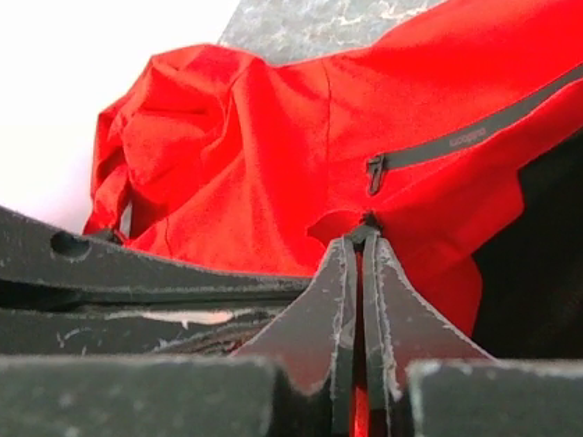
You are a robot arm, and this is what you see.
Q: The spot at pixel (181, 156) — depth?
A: 0.574 m
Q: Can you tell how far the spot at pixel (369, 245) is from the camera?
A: 0.136 m
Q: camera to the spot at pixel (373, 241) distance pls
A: 0.140 m
